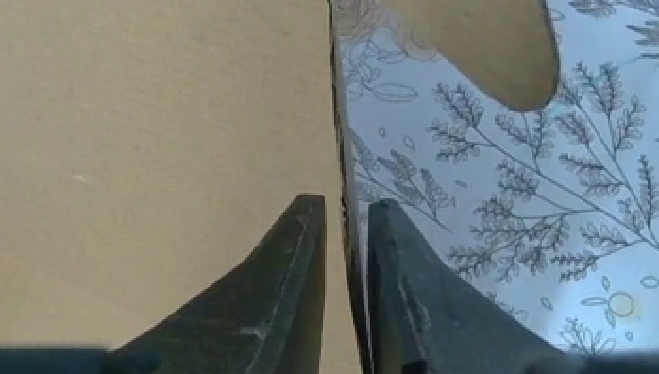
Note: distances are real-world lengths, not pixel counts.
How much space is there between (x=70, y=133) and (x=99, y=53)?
0.044 meters

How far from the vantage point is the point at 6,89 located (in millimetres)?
230

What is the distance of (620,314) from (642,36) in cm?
11.2

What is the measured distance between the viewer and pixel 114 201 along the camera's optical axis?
249 mm

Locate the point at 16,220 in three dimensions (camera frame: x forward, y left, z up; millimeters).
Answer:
(301, 114, -11)

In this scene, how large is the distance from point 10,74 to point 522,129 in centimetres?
20.3

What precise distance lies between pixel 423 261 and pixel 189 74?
0.302ft

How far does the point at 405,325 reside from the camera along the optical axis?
95mm

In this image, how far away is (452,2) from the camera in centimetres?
13.0

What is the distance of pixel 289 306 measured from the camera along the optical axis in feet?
0.319

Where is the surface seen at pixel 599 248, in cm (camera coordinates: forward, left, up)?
(31.9, -10.6, -2.4)

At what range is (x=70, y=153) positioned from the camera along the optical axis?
24.0 centimetres

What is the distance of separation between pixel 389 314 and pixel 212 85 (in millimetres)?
89

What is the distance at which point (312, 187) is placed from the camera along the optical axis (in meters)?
0.188

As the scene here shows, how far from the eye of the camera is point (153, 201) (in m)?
0.237

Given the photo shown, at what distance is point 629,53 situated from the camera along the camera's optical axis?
32.7 centimetres

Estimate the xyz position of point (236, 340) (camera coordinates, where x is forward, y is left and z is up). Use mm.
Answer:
(83, 9, -15)

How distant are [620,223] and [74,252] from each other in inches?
8.10
